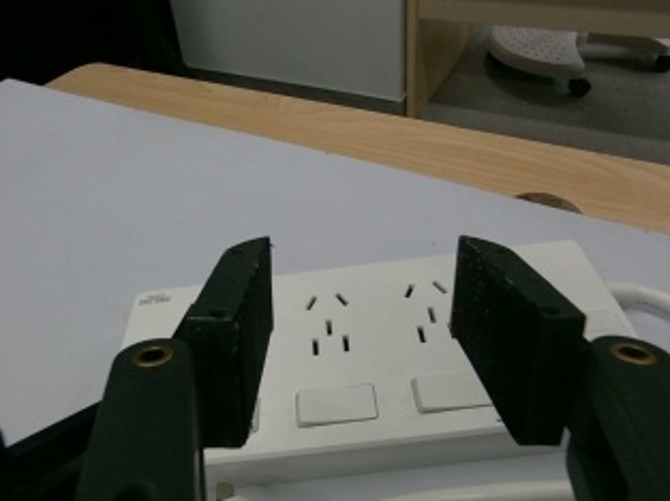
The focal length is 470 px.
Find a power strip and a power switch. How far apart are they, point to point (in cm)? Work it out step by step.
Power strip: at (373, 405), depth ≈ 17.0 cm
Power switch: at (337, 405), depth ≈ 17.2 cm
Offset in the image plane ≈ 1.3 cm
Depth offset = 17.2 − 17.0 = 0.2 cm
Total distance = √(offset in the image plane² + depth offset²) = √(1.3² + 0.2²) = 1.3 cm
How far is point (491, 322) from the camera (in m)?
0.087
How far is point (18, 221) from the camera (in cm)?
31.8
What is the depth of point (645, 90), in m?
1.490
